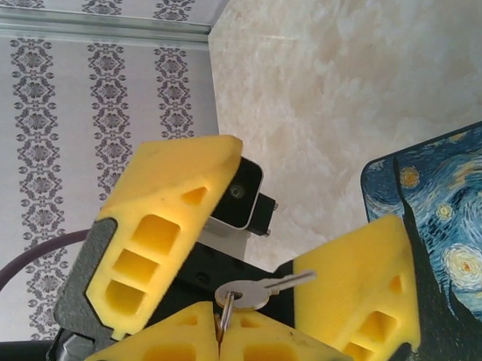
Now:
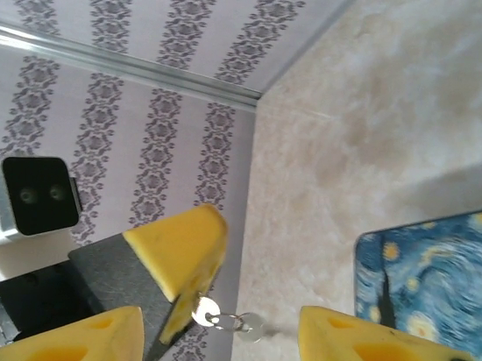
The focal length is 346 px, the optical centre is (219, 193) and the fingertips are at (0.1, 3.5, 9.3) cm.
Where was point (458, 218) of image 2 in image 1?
out of view
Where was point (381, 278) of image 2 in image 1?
[402, 210]
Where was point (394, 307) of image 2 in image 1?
[425, 242]
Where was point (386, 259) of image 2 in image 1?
[404, 188]
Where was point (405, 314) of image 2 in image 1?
[441, 248]
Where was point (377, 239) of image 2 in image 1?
[388, 166]
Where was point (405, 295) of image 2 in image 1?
[437, 227]
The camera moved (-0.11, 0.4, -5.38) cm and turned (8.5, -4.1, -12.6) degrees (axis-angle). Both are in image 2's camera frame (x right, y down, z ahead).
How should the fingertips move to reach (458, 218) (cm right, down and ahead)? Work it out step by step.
Same point in image 1: out of view, so can't triangulate
Depth ~ 19.5 cm
Right of the camera ~ 13.7 cm
Down from the camera ~ 1.5 cm
From the fingertips = (right, down, depth) - fingertips = (13.7, 1.5, 19.5) - (0.1, 3.5, 9.3) = (13.6, -2.0, 10.2) cm
Would the fingertips close on that exact spot? no
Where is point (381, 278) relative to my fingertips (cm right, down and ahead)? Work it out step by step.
Same point in image 1: (402, 210)
Lens distortion: small
With the camera's turn undone = (402, 210) rotated by (-8.5, 4.1, 12.6) degrees = (426, 309)
Disparity in x = 426 - 381 = 45 px
Pixels from centre = 426 - 219 = 207 px
Depth = (focal length * move right - pixels from centre * move ahead) / disparity = (346 * (-0.11) - 207 * (-5.38)) / 45 = (-38.06 - (-1113.66)) / 45 = 1075.6 / 45 = 23.9 cm
Right of the camera ~ 11.3 cm
Down from the camera ~ 5.9 cm
From the fingertips = (right, down, depth) - fingertips = (11.3, 5.9, 23.9) - (0.1, 3.5, 9.3) = (11.2, 2.4, 14.6) cm
Would the fingertips close on that exact spot? no
